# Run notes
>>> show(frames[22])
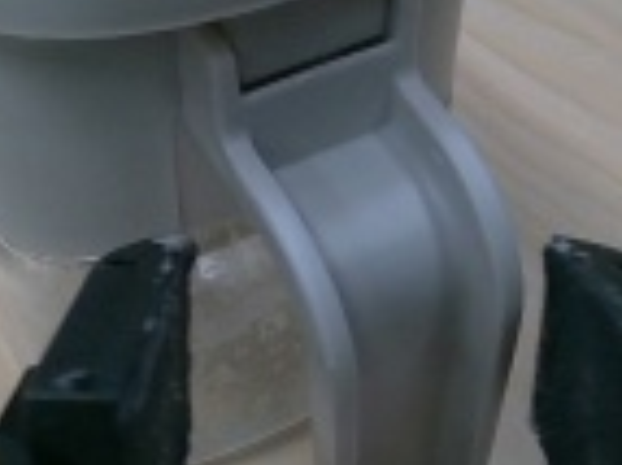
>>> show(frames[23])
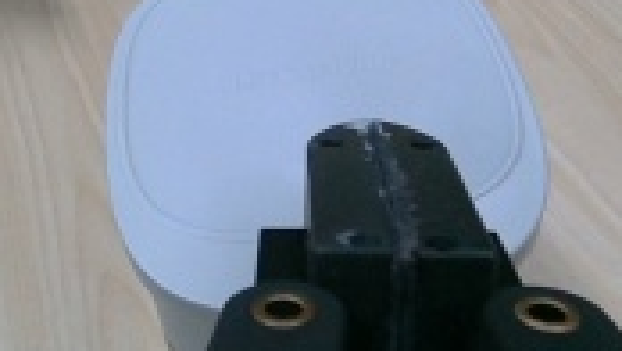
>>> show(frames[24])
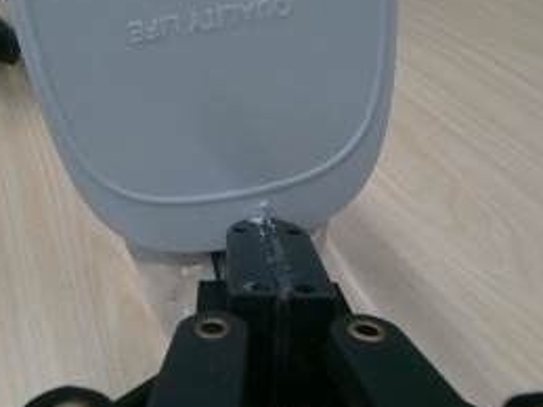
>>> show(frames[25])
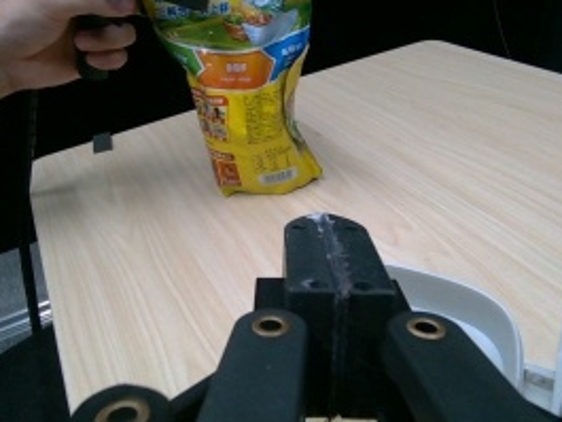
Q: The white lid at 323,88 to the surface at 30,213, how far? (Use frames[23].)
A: 15.1cm.
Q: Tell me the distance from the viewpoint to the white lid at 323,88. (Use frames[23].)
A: 15.9cm.
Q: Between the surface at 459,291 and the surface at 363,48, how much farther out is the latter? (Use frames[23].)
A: 8.6cm.
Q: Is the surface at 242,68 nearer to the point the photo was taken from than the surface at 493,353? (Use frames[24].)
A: Yes.
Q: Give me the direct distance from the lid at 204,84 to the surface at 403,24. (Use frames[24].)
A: 34.5cm.
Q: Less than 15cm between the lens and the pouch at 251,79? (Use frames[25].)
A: No.
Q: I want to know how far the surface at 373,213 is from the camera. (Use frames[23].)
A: 8.6cm.
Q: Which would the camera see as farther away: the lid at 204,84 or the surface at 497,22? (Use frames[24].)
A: The surface at 497,22.
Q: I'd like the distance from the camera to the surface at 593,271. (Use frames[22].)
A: 9.0cm.
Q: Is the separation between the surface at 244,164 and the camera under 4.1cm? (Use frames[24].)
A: No.
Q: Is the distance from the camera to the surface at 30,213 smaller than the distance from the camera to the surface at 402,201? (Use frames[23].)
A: No.
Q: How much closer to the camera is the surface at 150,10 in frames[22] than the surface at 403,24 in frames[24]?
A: 31.2cm.
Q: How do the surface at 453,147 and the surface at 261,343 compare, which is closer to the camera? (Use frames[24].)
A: The surface at 261,343.
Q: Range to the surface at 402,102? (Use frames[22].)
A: 9.4cm.
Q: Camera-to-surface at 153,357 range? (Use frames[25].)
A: 27.6cm.
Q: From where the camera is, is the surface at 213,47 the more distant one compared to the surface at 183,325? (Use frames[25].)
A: Yes.
